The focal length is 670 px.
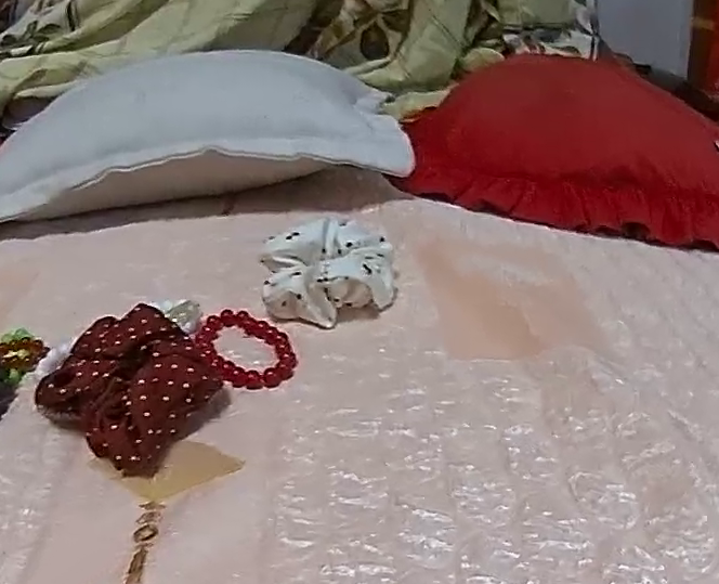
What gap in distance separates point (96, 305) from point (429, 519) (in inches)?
11.18

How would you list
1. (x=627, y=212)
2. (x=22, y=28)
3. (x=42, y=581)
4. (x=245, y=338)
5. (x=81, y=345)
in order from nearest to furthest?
(x=42, y=581)
(x=81, y=345)
(x=245, y=338)
(x=627, y=212)
(x=22, y=28)

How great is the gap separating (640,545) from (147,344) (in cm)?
24.5

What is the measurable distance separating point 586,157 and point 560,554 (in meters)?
0.381

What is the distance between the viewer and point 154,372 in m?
0.297

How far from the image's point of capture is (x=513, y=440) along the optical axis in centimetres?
30.1

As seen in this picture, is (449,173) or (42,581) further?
(449,173)

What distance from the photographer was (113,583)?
0.753 ft

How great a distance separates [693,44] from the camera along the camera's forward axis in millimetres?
1199

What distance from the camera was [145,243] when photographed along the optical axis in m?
0.512

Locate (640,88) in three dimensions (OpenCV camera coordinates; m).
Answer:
(0.271, -0.208, 0.594)

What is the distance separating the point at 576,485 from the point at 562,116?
38.8cm

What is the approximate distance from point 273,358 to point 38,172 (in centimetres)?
31.9

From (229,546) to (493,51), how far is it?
1.015m

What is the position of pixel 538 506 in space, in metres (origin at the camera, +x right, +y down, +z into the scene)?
(0.076, 0.088, 0.262)

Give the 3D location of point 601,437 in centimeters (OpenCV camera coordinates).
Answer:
(11.6, 6.6, 29.8)

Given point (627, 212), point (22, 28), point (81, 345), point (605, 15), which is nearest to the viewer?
point (81, 345)

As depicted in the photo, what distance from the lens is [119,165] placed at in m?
0.512

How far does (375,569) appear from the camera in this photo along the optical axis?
0.772ft

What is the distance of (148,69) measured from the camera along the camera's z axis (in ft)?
1.972

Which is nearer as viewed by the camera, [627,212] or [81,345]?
[81,345]

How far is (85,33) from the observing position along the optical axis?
0.973 m
